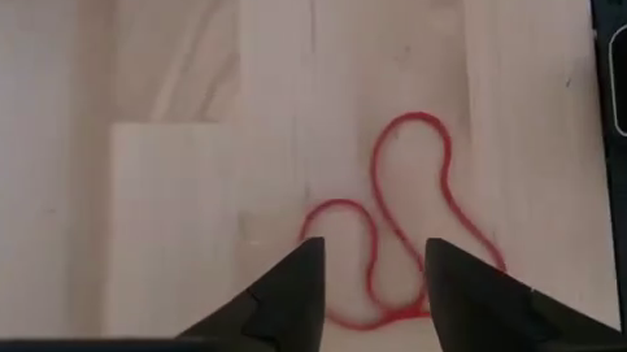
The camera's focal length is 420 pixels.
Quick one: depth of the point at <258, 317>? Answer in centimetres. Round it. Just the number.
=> 7
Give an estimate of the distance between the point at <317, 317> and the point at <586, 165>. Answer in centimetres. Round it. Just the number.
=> 13
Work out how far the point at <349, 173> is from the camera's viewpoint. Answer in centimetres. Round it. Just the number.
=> 16
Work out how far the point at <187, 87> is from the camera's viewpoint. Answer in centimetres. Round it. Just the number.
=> 16
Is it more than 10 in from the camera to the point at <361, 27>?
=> no
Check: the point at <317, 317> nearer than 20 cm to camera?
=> yes
